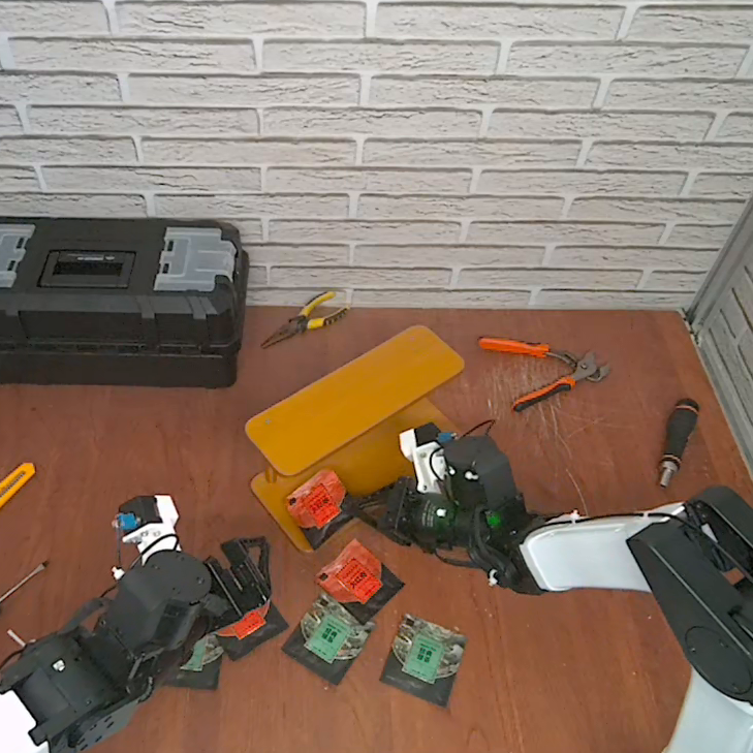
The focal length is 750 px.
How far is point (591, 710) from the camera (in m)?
0.844
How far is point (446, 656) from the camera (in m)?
0.873
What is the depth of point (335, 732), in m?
0.832
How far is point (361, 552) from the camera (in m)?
0.958
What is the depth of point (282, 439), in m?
0.907
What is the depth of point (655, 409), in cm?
110.9
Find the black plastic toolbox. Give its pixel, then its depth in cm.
(147, 304), 99.8 cm
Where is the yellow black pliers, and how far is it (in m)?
(286, 331), 1.198 m
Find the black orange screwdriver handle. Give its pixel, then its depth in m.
(685, 414), 1.080 m
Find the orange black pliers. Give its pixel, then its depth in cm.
(586, 369), 114.5 cm
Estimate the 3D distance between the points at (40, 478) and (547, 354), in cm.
77.3
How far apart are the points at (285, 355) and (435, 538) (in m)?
0.444
